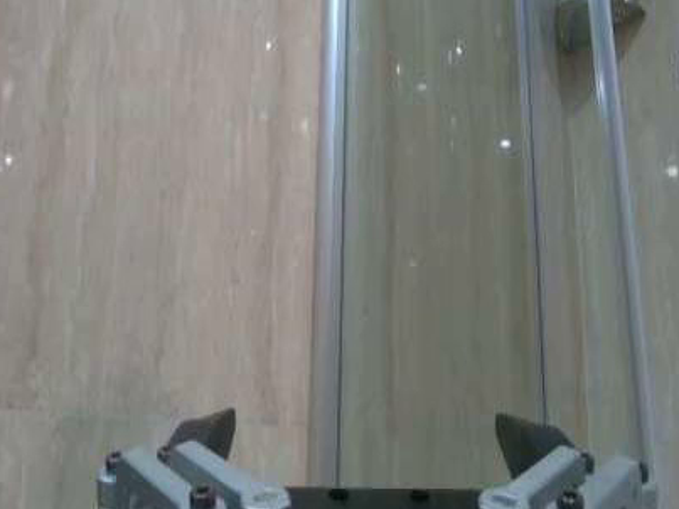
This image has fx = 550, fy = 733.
1. Given 40 centimeters, is point (49, 0) nearer the camera than that? Yes or no?
no
2. Is point (449, 277) in excess of 30 centimeters from the lens? Yes or no?
yes
3. Quick one: depth of point (587, 189)? Round it. Reply in plain English.
Looking through the camera, point (587, 189) is about 61 centimeters away.
4. Checking: how far is point (248, 401) from my camera right now? Round it. Reply in plain English.
Point (248, 401) has a depth from the camera of 78 centimeters.
5. What is the direct line distance between point (248, 150) and point (260, 342)? Round it. Reply in plain English.
The straight-line distance between point (248, 150) and point (260, 342) is 22 centimeters.
6. Point (81, 358) vs point (260, 342): is the first one farther from the camera? Yes or no?
no
7. depth from camera for point (248, 150)
Round it. Reply in plain English.
Point (248, 150) sits 84 centimeters from the camera.
